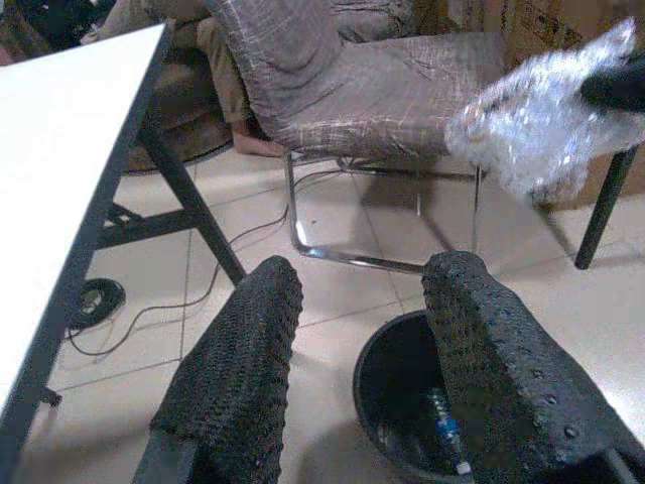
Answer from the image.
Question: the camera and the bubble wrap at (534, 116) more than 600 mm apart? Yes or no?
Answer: no

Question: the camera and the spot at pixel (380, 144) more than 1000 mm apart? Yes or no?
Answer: no

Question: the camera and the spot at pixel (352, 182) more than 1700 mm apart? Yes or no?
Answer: no

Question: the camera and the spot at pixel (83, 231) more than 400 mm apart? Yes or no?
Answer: no

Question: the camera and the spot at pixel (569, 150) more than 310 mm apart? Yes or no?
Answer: no

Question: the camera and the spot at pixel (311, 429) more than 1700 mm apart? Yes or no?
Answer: no

